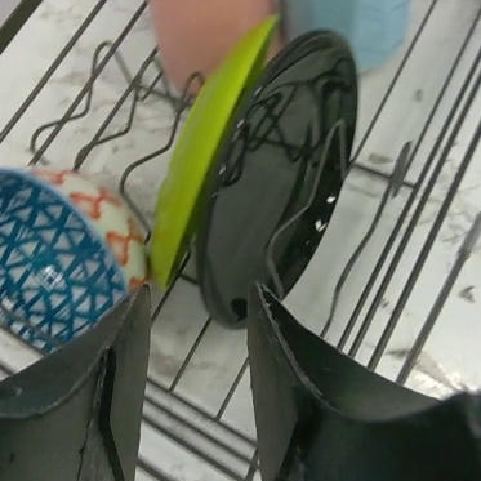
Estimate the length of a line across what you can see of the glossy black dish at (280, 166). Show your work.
Actual span ≈ 13.8 cm
Edge pixels: (220, 321), (334, 34)
Apparent span = sqrt((334 - 220)^2 + (321 - 34)^2) = 309 px
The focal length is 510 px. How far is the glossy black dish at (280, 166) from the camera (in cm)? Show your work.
Distance = focal length * actual span / apparent span = 510 * 13.8 / 309 = 22.8 cm
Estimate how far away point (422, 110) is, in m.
0.34
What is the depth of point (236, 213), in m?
0.21
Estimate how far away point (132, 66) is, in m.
0.40
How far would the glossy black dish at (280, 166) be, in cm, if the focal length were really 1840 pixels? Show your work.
Distance = focal length * actual span / apparent span = 1840 * 13.8 / 309 = 82.2 cm
